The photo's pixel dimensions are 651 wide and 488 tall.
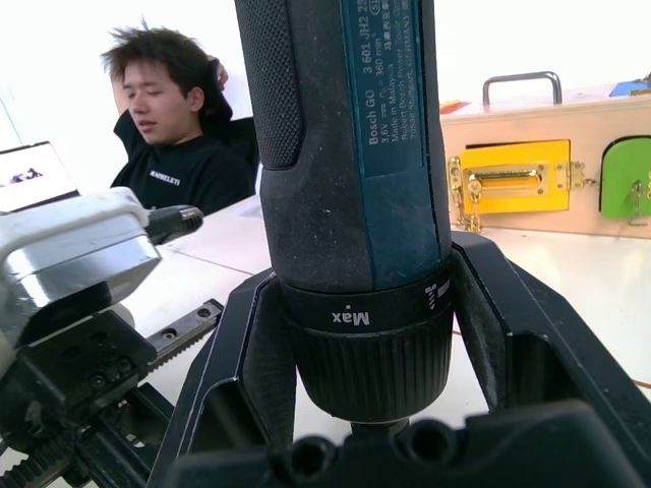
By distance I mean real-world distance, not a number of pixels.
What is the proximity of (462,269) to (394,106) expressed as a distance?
0.033m

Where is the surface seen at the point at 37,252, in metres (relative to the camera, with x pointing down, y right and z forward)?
(0.003, -0.070, 0.095)

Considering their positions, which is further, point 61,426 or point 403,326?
point 61,426

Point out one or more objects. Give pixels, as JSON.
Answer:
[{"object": "person", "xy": [174, 122]}]

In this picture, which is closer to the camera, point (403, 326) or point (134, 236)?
point (403, 326)

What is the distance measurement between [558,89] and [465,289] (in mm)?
395

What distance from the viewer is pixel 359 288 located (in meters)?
0.072

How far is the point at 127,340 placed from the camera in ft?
0.433

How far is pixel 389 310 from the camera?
7.3 cm

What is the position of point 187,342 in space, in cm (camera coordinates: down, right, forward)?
(4.0, -5.6, 15.9)

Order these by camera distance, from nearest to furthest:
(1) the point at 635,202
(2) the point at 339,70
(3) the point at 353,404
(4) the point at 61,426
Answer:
(2) the point at 339,70
(3) the point at 353,404
(4) the point at 61,426
(1) the point at 635,202

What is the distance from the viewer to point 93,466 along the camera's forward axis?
0.119 meters

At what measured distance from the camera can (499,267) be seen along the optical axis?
0.238 ft

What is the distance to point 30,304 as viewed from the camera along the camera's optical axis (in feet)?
0.308

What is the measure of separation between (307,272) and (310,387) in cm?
3.2

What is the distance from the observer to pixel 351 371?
0.260ft

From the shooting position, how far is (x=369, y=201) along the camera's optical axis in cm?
6.8

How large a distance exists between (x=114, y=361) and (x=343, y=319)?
91mm
